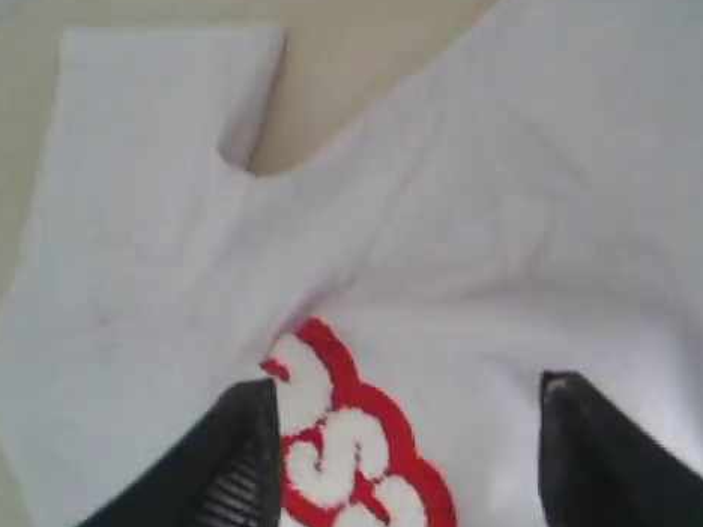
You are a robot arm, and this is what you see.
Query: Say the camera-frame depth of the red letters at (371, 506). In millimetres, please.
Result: Along the camera's viewing axis, the red letters at (371, 506) is 293 mm out.
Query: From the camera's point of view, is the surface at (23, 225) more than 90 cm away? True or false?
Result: False.
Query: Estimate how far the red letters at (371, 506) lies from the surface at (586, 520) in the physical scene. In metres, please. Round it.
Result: The surface at (586, 520) and the red letters at (371, 506) are 0.21 m apart.
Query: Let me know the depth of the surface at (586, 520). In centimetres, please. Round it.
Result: Looking through the camera, the surface at (586, 520) is about 9 cm away.
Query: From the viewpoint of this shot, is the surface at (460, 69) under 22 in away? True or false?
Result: True.
